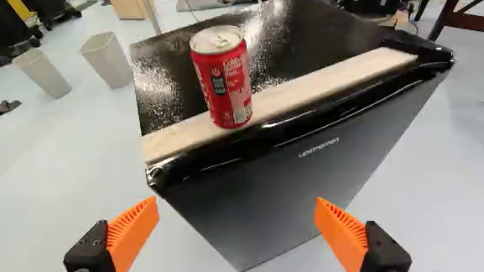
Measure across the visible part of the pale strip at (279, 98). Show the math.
Physical span ≈ 42.6 cm
Edges: (143, 151), (403, 52)
Span in the image = √((403 - 143)² + (151 - 52)²) = 278 px
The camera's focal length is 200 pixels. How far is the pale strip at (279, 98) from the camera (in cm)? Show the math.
Depth = focal length × physical span / span in the image = 200 × 42.6 / 278 = 30.6 cm
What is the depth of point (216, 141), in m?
0.270
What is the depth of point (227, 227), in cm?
41.4
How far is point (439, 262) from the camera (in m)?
0.793
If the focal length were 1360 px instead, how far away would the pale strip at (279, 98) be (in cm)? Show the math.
Depth = focal length × physical span / span in the image = 1360 × 42.6 / 278 = 208.4 cm
